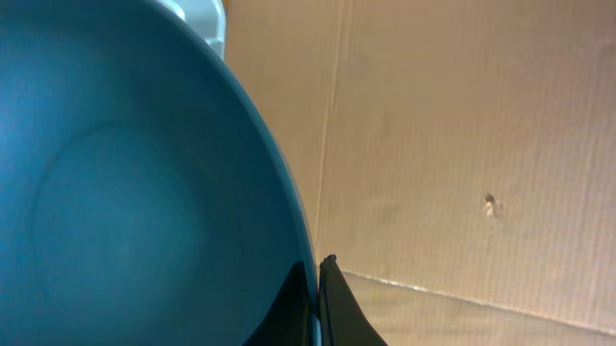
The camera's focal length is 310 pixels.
Operator: Order the point at (273, 315) and the point at (612, 251) by distance to the camera: which is closest? Return JSON.
Robot: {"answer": "point at (273, 315)"}
Operator: nearer the camera? the point at (576, 308) or the point at (260, 64)
Return JSON.
Robot: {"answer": "point at (576, 308)"}
Operator: Please tell me the depth of the point at (471, 57) as seen from the camera. Use mm. Return JSON.
Robot: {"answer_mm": 327}
Operator: Estimate the camera's range to the point at (389, 115). Use mm. Return JSON.
Robot: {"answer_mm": 362}
Operator: What's the spatial distance between the point at (576, 308) and the point at (260, 64), in mm? Return JSON.
Robot: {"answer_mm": 447}
Operator: Along the viewing direction, how far away is the point at (509, 86), in mm? Return JSON.
Robot: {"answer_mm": 314}
